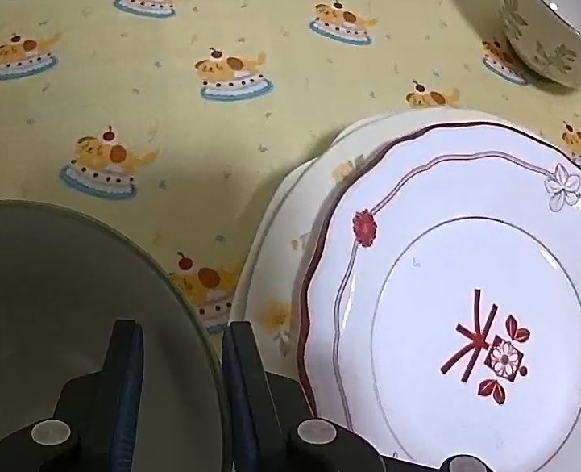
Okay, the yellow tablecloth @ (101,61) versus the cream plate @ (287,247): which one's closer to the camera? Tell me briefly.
Should be the cream plate.
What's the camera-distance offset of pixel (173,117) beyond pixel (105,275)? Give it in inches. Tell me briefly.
Pixel (173,117) is farther by 4.2 inches.
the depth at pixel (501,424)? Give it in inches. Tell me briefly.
Its depth is about 7.1 inches.
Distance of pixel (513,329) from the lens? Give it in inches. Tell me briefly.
Around 7.8 inches.
